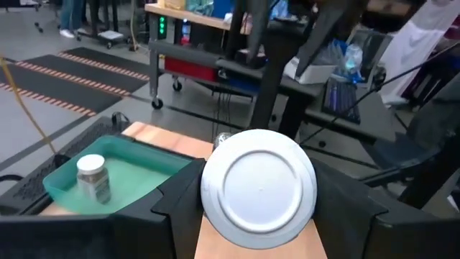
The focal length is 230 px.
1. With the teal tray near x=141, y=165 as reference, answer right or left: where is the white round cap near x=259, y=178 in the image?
right
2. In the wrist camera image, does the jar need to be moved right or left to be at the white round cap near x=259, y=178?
right
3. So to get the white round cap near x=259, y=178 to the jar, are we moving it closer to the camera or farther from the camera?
farther
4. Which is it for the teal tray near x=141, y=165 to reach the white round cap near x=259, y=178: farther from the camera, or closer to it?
closer
